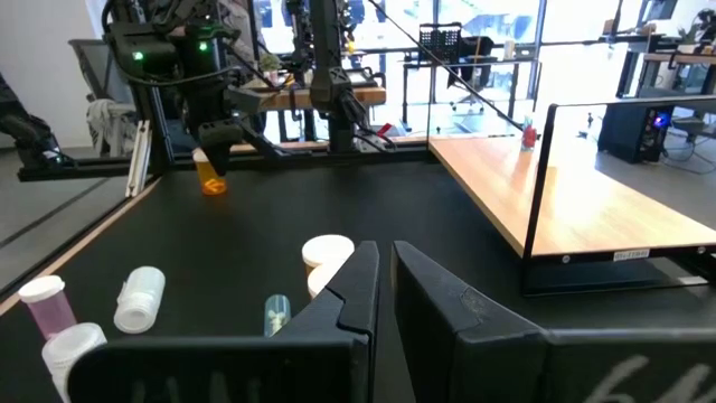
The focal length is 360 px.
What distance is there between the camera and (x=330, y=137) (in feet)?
2.375

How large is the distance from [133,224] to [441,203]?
46.5cm

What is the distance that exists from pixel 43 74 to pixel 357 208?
3777 mm

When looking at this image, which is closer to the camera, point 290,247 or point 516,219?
point 516,219

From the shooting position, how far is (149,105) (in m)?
0.657

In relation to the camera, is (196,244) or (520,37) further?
(520,37)

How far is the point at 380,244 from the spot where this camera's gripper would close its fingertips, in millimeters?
350

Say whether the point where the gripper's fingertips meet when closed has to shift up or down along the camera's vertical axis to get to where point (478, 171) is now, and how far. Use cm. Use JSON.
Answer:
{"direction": "up", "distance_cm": 6.0}

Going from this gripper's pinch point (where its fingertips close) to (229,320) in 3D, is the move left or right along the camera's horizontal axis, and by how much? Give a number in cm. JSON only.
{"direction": "left", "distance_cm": 13.3}

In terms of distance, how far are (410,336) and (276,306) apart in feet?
0.877

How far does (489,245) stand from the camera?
17.74 inches

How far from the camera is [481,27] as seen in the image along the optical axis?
10.660 feet

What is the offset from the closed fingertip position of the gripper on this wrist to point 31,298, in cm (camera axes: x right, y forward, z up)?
(-23.7, 14.1, -4.8)

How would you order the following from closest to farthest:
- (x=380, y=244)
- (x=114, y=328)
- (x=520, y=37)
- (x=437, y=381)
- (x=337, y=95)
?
(x=437, y=381), (x=114, y=328), (x=380, y=244), (x=337, y=95), (x=520, y=37)

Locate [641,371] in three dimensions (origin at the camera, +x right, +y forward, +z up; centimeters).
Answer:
(2.8, 3.5, -1.7)

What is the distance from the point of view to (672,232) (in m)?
0.344

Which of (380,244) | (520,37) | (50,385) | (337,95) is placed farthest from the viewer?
(520,37)

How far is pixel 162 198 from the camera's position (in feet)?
2.029

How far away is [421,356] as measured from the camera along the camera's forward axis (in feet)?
0.251

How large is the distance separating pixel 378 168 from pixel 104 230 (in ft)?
1.530

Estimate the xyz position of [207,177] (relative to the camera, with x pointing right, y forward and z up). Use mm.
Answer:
(-254, 613, 42)

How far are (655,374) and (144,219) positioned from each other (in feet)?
2.047

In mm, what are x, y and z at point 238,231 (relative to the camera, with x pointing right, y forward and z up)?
(-166, 506, -41)

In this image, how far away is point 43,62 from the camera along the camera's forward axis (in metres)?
2.990

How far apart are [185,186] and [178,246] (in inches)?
9.19

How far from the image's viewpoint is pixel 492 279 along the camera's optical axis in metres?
0.388

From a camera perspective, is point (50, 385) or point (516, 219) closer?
point (50, 385)
